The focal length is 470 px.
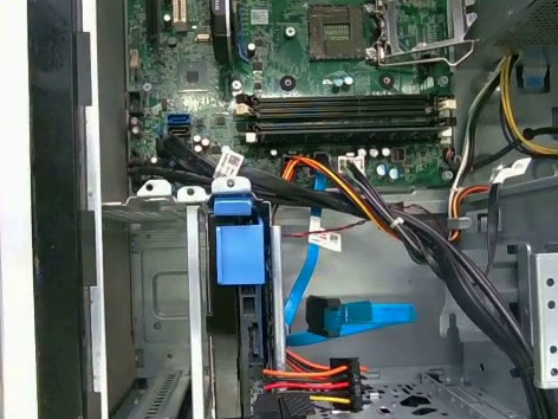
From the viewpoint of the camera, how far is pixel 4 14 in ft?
1.20

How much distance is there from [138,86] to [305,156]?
136mm

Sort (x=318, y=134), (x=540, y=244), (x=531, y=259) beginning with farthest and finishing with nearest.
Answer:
1. (x=318, y=134)
2. (x=540, y=244)
3. (x=531, y=259)

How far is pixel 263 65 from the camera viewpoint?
0.36 meters

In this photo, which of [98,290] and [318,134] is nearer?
[98,290]

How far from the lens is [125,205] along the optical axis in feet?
0.69

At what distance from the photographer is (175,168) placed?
310 mm

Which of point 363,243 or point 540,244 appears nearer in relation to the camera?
point 540,244

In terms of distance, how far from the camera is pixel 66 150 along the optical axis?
19.0 centimetres

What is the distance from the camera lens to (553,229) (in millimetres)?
259

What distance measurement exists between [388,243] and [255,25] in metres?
0.20

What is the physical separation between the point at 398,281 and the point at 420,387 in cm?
8.2

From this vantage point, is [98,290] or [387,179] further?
[387,179]

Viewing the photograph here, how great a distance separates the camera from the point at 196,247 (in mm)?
212

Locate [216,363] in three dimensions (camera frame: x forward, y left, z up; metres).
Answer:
(0.210, 0.028, -0.071)

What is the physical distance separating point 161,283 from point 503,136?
0.29 m

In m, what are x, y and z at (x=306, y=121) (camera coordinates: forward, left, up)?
(0.358, -0.020, 0.065)

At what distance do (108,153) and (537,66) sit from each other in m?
0.34

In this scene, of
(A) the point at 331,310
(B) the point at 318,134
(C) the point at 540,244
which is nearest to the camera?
(A) the point at 331,310

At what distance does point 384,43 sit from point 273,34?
8.4cm

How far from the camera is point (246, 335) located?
212 millimetres

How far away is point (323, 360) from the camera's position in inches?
14.47

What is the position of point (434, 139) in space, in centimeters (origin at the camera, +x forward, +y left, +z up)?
(36.7, -11.8, 5.3)
